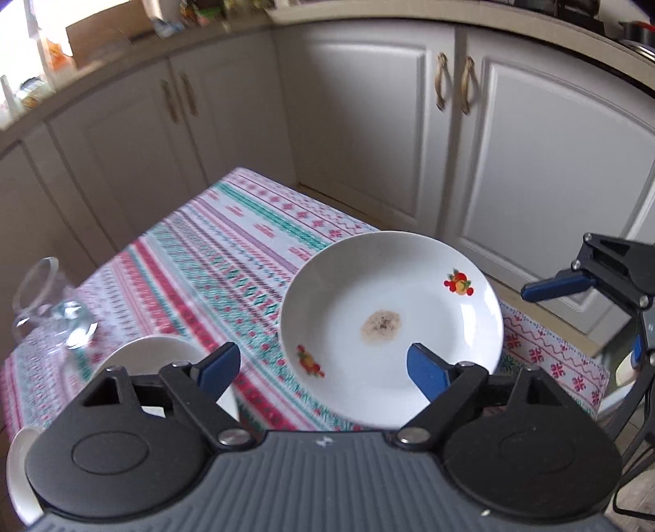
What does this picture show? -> A robot gripper with blue-tipped fingers hovers over a kitchen table with a patterned cloth, white dishes and a clear glass, with pale cabinets behind.
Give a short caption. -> Robot gripper above kitchen tableware
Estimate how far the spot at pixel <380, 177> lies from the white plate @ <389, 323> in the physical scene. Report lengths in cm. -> From the white plate @ <389, 323> to the spot at pixel <380, 177> it is 74.8 cm.
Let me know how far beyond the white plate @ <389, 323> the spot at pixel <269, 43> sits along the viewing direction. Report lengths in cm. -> Depth-wise, the spot at pixel <269, 43> exceeds the white plate @ <389, 323> by 52.5 cm.
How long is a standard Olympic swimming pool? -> 50 metres
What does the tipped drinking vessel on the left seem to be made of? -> Clear glass or plastic
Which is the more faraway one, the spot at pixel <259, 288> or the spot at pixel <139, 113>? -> Seen from the camera, of the spot at pixel <259, 288> and the spot at pixel <139, 113> the further one is the spot at pixel <139, 113>.
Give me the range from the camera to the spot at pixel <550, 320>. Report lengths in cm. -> The depth of the spot at pixel <550, 320> is 71.5 cm.
